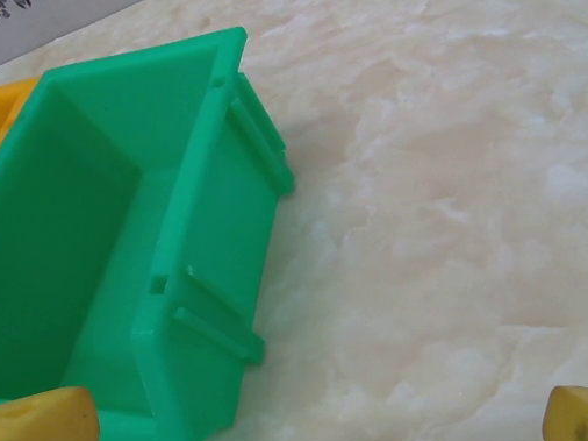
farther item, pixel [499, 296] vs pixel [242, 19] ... Pixel [242, 19].
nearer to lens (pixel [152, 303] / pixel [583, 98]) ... Pixel [152, 303].
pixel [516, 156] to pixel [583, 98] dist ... 2 inches.
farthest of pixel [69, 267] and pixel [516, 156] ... Pixel [69, 267].
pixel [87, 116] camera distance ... 10 inches.
